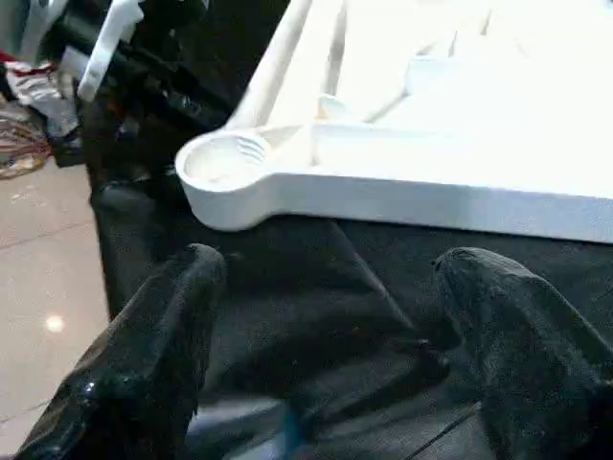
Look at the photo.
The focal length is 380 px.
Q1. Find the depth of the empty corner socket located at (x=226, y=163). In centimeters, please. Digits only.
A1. 21

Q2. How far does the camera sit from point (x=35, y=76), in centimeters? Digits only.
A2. 107

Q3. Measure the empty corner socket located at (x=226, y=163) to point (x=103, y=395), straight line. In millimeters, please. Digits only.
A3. 168

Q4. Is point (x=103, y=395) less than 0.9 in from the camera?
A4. no

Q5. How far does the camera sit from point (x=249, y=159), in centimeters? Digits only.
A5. 21

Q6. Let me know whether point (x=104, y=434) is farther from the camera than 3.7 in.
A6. no

